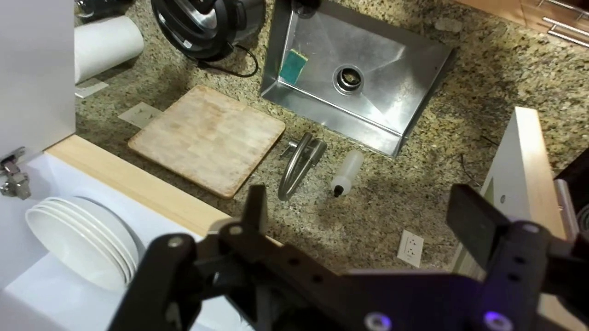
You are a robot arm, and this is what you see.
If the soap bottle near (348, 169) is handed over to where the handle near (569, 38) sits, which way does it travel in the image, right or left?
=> Right
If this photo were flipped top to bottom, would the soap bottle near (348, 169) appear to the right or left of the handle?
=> Left
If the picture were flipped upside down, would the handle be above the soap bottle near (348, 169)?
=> No
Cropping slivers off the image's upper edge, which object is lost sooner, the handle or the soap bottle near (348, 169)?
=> The handle
